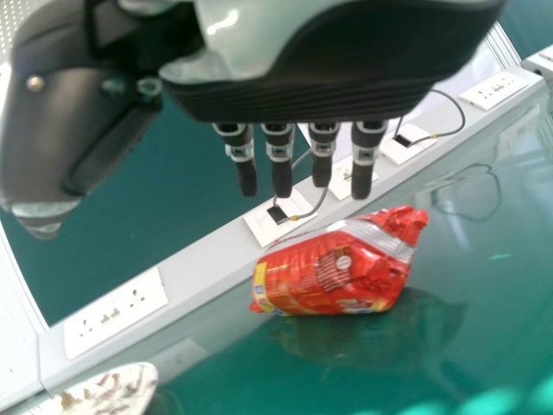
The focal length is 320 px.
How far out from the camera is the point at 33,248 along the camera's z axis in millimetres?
509

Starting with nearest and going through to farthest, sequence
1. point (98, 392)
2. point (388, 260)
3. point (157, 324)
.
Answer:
point (388, 260)
point (98, 392)
point (157, 324)

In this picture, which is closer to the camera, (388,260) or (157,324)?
(388,260)

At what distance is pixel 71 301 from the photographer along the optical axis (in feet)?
1.74

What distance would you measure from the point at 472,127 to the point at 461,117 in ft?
0.13

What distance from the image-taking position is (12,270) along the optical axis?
1.641 ft

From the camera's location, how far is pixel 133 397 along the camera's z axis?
0.20 m

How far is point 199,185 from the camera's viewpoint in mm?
583

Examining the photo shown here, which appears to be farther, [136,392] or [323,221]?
[323,221]

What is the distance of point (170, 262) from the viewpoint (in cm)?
54.5

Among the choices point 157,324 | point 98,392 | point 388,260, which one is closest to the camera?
point 388,260

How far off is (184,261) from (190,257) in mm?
13

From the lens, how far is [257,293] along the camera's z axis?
23.1cm

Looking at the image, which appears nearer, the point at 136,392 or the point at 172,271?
the point at 136,392

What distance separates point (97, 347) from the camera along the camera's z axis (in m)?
0.45

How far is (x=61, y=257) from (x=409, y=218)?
0.62 meters

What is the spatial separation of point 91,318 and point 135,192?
244mm

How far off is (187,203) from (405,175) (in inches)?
15.77

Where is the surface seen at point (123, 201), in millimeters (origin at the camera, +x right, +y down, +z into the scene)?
(-314, -13, 551)

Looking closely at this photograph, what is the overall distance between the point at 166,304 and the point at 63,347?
236mm

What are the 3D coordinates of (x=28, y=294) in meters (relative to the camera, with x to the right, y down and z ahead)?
(-0.532, 0.173, 0.509)

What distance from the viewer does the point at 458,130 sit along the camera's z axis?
600 mm

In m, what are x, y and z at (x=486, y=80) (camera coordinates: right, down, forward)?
(0.503, -0.334, 0.736)
